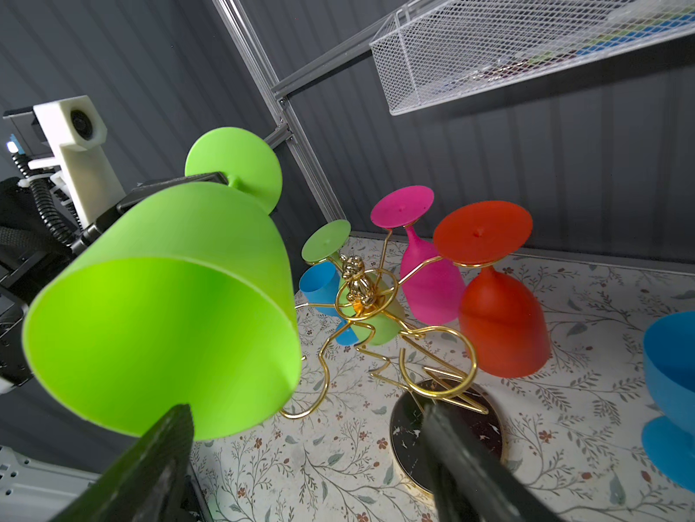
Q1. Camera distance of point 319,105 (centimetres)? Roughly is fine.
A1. Point 319,105 sits about 75 cm away.

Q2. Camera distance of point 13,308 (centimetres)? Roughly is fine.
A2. Point 13,308 sits about 23 cm away.

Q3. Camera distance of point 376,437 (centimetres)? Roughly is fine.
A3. Point 376,437 sits about 49 cm away.

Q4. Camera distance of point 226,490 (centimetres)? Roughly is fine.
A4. Point 226,490 sits about 52 cm away.

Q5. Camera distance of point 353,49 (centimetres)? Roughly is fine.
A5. Point 353,49 sits about 58 cm away.

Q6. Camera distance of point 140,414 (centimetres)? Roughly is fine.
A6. Point 140,414 sits about 10 cm away.

